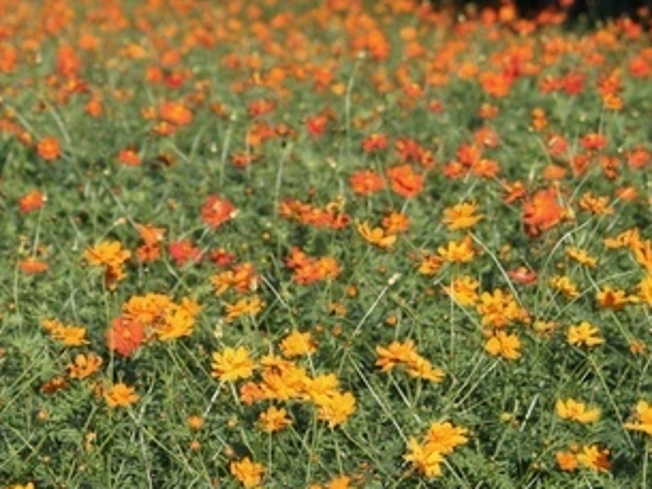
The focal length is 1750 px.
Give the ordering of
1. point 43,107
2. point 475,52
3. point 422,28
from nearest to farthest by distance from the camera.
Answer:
point 43,107 < point 475,52 < point 422,28

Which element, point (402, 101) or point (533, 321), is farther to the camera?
point (402, 101)

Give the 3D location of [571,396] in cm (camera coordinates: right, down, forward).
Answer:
(48, 30, 350)

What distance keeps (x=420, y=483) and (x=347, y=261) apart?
1383mm

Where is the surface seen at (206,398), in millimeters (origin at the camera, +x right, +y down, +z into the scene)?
(-236, 303, 3449)

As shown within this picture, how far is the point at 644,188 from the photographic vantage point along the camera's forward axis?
511cm

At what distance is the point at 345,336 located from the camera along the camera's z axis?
3.75 m

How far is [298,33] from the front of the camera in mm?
9031

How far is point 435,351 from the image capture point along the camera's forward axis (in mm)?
3691

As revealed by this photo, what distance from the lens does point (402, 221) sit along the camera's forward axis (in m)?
3.85

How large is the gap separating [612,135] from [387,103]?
780 mm

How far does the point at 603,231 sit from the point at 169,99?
237 centimetres

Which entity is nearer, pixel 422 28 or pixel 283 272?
pixel 283 272

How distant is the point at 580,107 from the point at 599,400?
9.98ft

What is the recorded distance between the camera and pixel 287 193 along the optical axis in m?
5.09

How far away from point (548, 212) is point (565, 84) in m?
2.09

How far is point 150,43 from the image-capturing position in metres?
8.24

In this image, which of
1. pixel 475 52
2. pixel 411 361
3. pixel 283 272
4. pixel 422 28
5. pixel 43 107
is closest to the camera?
pixel 411 361

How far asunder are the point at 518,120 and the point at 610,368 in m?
2.58

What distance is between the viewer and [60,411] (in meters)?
3.29

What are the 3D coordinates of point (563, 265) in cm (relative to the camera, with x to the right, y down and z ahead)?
(55, 5, 414)

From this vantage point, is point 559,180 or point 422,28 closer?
point 559,180

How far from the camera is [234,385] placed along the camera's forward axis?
11.3ft
